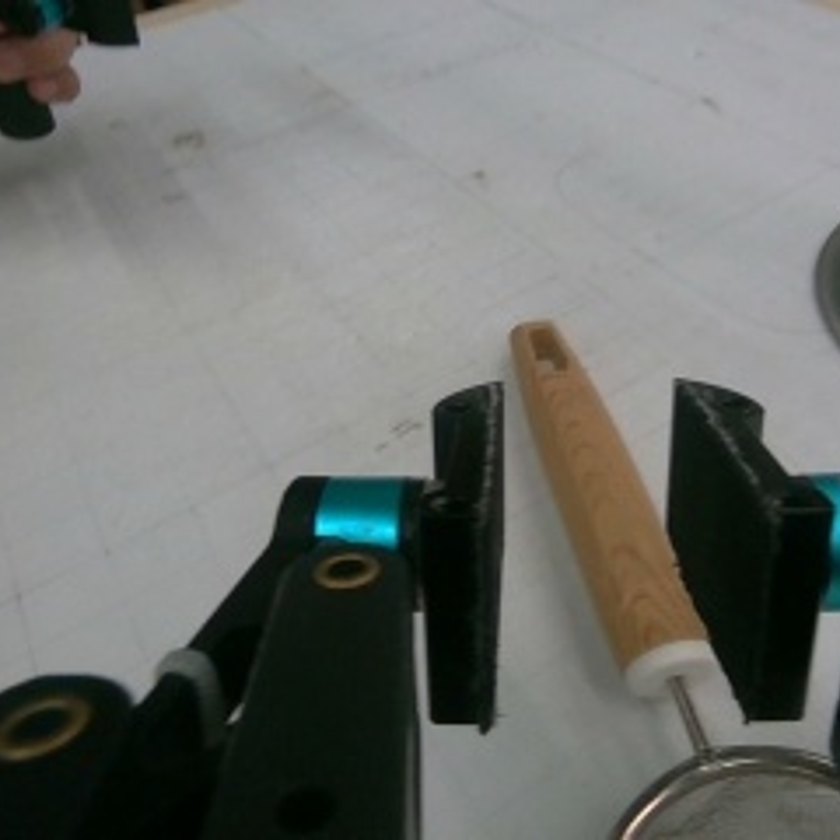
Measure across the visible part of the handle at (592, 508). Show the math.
Actual span ≈ 2.0 cm
Opposite edges: (563, 520), (641, 489)
Span in pixels = sqrt((641 - 563)^2 + (520 - 489)^2) = 84 px
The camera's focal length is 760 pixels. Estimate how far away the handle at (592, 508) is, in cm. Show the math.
Distance from the camera = focal length * actual span / span in pixels = 760 * 2.0 / 84 = 18.1 cm
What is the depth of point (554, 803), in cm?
15.6
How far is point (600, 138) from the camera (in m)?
0.344
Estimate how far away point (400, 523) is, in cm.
7.9
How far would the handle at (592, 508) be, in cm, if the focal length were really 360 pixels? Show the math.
Distance from the camera = focal length * actual span / span in pixels = 360 * 2.0 / 84 = 8.6 cm
